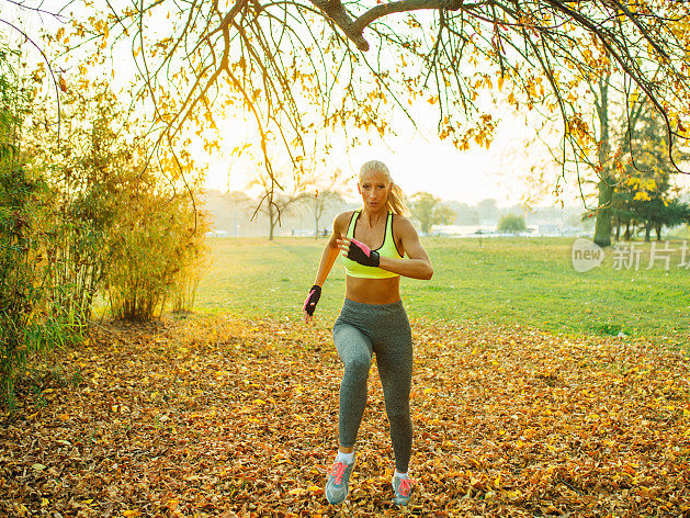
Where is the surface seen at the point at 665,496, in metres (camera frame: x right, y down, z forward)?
(1.85, 1.37, 2.94)

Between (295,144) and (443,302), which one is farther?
(443,302)

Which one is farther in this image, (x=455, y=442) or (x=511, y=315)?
(x=511, y=315)

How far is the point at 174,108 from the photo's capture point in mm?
5426

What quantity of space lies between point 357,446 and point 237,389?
1.57 meters

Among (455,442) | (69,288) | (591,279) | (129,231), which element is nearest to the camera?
(455,442)

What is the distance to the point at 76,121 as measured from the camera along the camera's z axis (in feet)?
19.5

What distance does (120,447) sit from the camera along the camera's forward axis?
3.60 metres

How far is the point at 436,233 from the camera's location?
47.6 meters

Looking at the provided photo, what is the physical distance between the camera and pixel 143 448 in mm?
3621

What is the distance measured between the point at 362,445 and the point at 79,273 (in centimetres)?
368

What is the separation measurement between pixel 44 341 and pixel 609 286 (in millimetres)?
11628

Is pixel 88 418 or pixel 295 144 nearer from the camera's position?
pixel 88 418

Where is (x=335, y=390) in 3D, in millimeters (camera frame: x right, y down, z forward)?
(-85, 1206, 4849)

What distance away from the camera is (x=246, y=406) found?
444cm

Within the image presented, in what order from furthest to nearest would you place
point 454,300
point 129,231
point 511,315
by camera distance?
point 454,300
point 511,315
point 129,231

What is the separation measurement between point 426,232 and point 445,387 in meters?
46.6

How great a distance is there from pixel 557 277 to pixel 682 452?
11.2 metres

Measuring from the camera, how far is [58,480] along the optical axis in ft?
10.3

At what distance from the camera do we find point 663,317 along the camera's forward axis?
8.33 m

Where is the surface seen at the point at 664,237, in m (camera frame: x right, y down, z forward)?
(20.37, -1.36, 32.25)

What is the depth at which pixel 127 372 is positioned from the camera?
5.06 metres

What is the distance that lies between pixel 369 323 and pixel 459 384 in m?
2.75
